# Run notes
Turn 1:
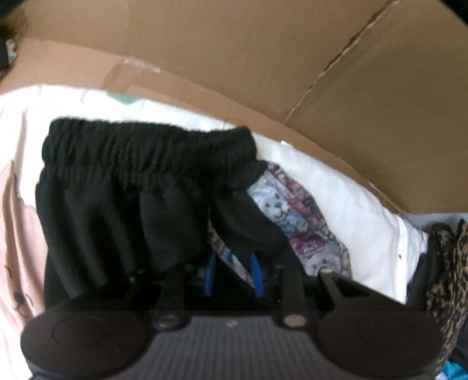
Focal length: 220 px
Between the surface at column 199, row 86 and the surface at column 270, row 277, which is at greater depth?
surface at column 199, row 86
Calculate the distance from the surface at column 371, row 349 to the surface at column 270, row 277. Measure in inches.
2.4
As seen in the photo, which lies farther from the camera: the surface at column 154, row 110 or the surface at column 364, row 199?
surface at column 364, row 199
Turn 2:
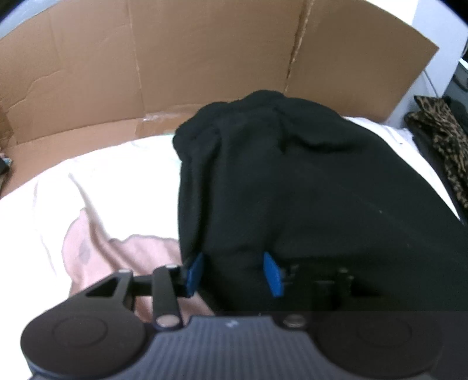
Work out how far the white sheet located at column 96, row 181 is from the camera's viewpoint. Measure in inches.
7.1
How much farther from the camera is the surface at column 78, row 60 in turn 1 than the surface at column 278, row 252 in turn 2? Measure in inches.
1.3
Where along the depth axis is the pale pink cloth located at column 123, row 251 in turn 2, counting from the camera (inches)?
5.7
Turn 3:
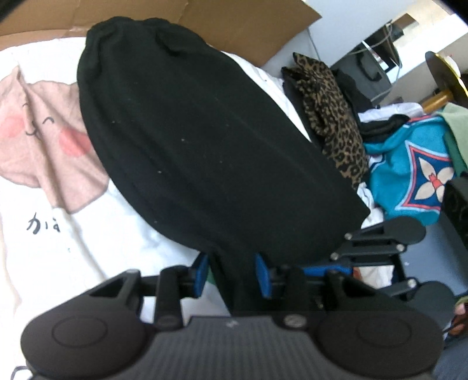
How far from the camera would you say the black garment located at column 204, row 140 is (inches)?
9.1
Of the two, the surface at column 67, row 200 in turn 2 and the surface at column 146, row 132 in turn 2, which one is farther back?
surface at column 146, row 132 in turn 2
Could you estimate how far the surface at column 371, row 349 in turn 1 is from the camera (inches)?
1.6
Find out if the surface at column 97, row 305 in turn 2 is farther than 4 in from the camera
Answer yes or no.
no
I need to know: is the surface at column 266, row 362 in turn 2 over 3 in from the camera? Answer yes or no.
no
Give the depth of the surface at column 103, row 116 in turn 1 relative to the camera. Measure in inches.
6.0
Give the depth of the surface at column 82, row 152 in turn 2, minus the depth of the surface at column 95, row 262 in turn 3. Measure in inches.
2.8
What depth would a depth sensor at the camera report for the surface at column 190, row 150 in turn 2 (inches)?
6.8
